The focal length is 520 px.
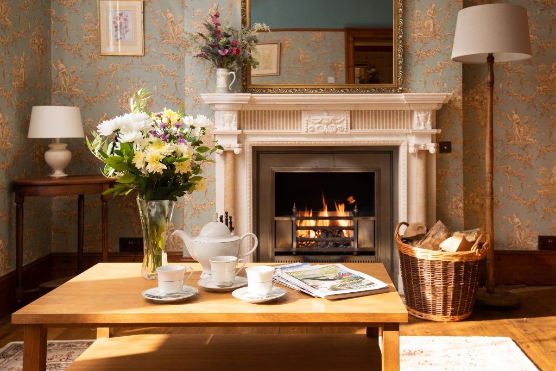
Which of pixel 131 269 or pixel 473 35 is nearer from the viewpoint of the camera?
pixel 131 269

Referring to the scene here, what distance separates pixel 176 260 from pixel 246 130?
1.11 meters

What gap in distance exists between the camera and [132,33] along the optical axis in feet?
12.6

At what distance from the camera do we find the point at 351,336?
1894 mm

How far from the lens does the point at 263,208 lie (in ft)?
12.1

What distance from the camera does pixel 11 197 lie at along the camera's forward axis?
3.24 m

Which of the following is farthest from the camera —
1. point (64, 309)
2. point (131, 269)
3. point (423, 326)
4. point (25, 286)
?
point (25, 286)

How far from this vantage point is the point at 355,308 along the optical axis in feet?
4.75

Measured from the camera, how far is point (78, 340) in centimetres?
269

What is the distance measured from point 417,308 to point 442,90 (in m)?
1.48

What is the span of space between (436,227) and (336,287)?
163 centimetres

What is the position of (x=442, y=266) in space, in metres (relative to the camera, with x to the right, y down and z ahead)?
(0.89, 0.44, 2.84)

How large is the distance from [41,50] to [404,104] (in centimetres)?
253

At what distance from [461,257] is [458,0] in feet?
5.89

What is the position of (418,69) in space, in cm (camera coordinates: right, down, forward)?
(95, -78, 354)

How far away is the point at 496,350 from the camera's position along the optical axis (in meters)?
2.50

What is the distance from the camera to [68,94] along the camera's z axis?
12.6 feet

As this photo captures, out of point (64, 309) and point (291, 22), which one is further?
point (291, 22)

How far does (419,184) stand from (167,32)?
2.12 meters

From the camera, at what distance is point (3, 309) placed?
3.08 meters

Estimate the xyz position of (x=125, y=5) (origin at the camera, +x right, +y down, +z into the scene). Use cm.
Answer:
(-111, -131, 382)

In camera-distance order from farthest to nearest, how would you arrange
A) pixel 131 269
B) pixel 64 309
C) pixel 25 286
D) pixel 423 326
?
pixel 25 286 > pixel 423 326 > pixel 131 269 > pixel 64 309

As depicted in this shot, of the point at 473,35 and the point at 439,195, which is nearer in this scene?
the point at 473,35
